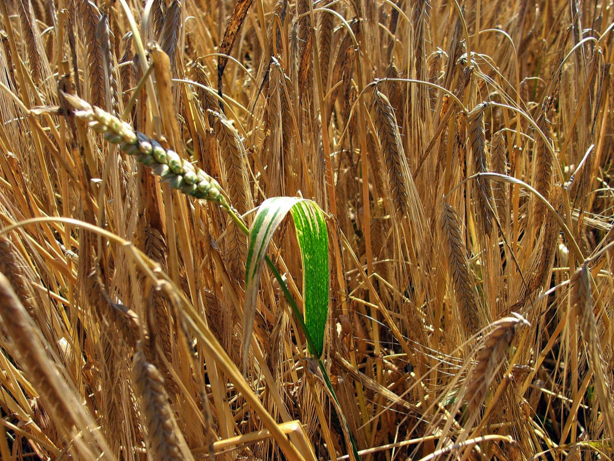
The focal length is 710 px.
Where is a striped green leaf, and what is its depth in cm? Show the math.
Position in the image: (309, 259)
Edge pixels: (288, 197), (312, 354)
Span in the image = sqrt((312 - 288)^2 + (354 - 197)^2) = 159 px
Real span: about 7.3 cm
Distance = focal length * real span / span in the image = 710 * 7.3 / 159 = 32.6 cm
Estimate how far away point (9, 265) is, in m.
0.310
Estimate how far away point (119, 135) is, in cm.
25.7
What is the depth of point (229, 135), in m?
0.386
